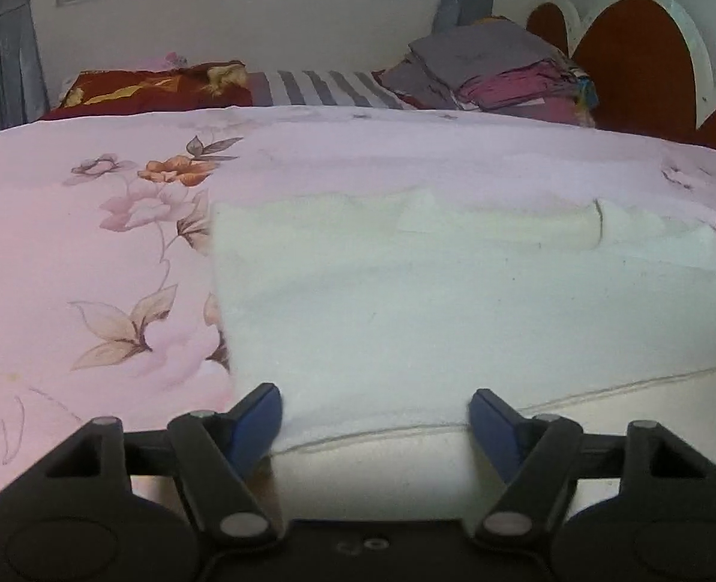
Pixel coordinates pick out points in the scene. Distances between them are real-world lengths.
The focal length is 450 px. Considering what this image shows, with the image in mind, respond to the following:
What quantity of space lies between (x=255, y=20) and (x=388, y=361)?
5.473ft

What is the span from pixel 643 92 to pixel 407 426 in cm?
149.8

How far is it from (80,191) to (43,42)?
1.605m

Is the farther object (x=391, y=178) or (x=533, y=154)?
(x=533, y=154)

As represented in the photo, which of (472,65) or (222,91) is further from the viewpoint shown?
(472,65)

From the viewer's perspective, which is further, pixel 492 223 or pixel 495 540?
pixel 492 223

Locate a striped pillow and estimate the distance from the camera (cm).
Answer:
(321, 87), 140.6 cm

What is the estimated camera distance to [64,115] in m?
0.854

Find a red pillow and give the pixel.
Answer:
(147, 87)

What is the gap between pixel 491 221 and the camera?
10.68 inches

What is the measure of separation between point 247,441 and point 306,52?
1732mm

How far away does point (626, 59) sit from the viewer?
1.154 m

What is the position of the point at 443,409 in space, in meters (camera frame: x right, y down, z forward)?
(0.032, 0.044, 0.161)

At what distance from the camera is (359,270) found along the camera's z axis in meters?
0.219

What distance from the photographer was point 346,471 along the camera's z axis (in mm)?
138

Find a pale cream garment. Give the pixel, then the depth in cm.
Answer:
(448,298), 21.0 cm

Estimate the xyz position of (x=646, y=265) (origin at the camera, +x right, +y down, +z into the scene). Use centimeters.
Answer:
(19.7, -1.8, 26.0)

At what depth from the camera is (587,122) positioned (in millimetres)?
1271

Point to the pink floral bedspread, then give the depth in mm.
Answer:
(45, 256), 199 mm

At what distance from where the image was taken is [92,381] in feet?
0.490

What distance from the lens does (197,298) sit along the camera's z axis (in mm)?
191
